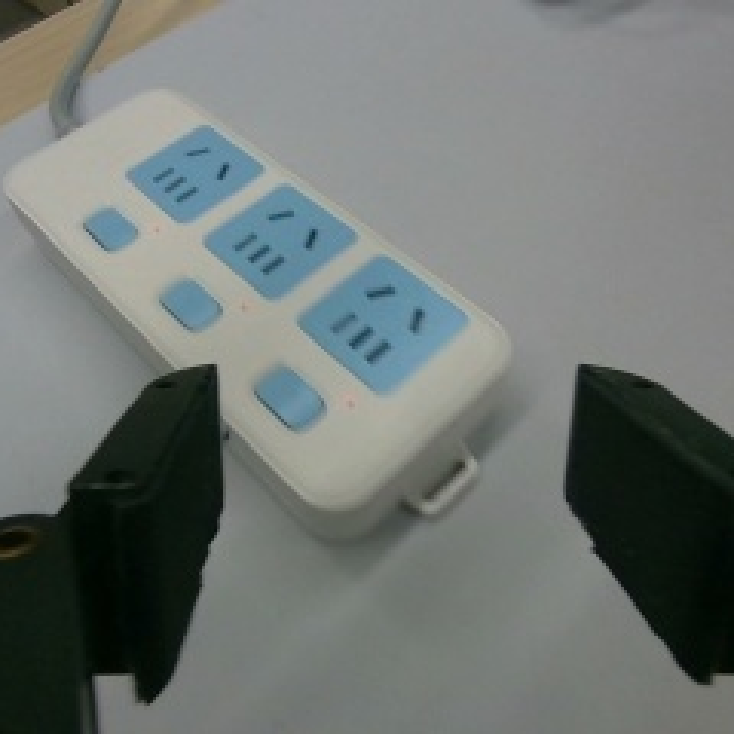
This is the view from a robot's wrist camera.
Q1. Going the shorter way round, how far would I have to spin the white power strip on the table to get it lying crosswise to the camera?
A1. 45 deg.

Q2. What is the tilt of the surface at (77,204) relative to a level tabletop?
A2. 3 deg.

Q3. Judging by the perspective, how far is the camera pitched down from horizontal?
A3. 58 deg.

